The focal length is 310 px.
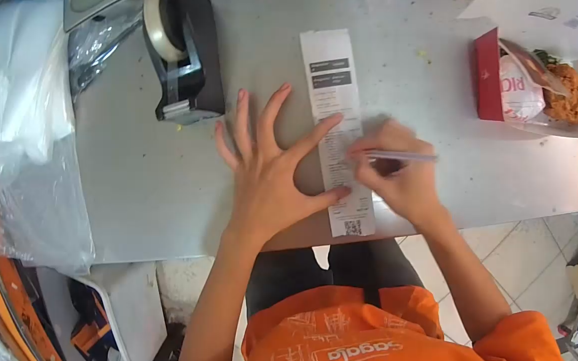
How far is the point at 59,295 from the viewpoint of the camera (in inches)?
42.68

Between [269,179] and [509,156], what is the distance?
12.37 inches

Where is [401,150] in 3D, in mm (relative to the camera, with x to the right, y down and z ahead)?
(111, -32, 294)

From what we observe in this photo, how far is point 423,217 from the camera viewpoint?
30.6 cm

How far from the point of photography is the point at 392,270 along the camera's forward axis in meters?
0.510

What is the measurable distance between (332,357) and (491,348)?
18.9 centimetres

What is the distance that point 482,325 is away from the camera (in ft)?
0.982

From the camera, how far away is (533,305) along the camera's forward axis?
45.38 inches

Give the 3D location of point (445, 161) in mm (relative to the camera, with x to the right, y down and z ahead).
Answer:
(191, -28, 346)

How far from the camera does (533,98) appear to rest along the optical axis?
263 millimetres

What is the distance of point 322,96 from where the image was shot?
348mm

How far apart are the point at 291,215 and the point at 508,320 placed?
11.65 inches

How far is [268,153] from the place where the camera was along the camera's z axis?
34.1 centimetres

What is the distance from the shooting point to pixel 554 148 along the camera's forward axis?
32.1 cm

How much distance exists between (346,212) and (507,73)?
0.262m

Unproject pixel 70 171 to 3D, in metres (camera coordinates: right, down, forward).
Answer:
(-0.341, -0.026, 0.391)

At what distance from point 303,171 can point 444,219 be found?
0.174 m
